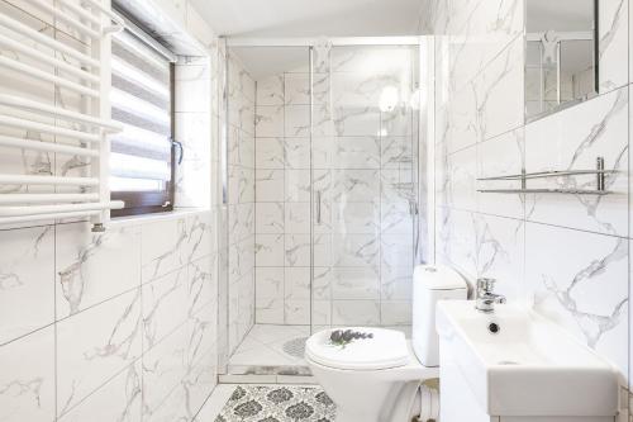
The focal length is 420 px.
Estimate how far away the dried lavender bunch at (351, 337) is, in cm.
205.7
